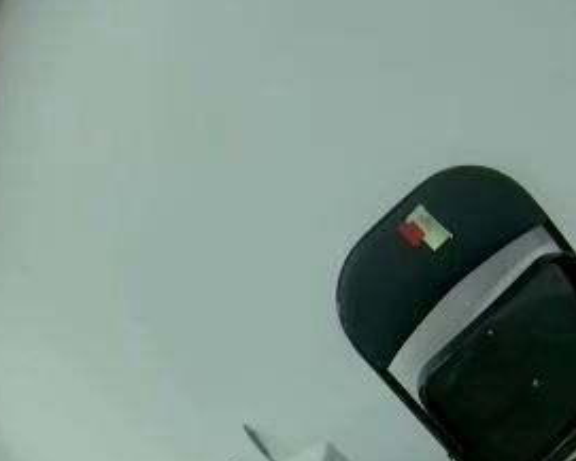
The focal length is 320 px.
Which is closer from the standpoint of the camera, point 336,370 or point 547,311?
point 547,311

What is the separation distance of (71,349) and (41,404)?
1.922 feet

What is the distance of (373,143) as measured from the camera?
26.06 inches

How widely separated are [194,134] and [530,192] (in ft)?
2.455

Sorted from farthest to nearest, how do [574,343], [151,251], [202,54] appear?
[151,251] > [202,54] > [574,343]

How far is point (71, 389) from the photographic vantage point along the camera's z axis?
1186 mm

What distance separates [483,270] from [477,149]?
0.817 feet

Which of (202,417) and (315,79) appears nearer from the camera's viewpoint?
(315,79)

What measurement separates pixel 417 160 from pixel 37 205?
3.961ft

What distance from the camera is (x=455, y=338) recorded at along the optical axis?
52.1 centimetres

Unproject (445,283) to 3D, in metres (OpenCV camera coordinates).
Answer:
(0.294, 0.089, 0.558)

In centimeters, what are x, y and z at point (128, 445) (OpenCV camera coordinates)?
(-73.1, 89.3, 112.7)

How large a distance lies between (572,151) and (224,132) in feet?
2.429

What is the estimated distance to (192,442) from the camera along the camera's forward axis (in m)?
0.989

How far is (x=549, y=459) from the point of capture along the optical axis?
1.494 feet

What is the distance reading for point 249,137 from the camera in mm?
745

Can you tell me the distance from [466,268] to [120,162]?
0.898 meters

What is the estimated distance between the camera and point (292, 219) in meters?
0.743

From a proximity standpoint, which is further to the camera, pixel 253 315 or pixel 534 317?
pixel 253 315

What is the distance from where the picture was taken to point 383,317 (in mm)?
557

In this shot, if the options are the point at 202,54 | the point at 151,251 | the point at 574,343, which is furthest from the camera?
the point at 151,251

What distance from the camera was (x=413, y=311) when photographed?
1.826ft

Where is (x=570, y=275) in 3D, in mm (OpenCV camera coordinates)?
(548, 53, 500)
